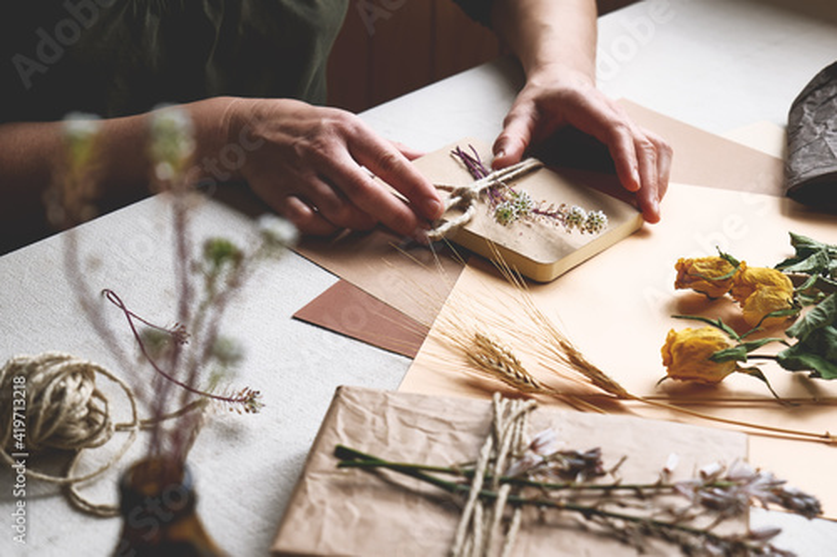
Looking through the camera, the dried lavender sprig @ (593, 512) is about 0.631 m away.
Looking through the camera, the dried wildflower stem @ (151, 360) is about 0.688 m away.
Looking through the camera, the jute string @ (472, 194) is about 0.883 m away.
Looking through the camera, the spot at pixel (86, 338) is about 0.780 m away.
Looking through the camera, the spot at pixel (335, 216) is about 0.883 m away.
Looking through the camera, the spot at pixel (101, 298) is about 0.812 m away.
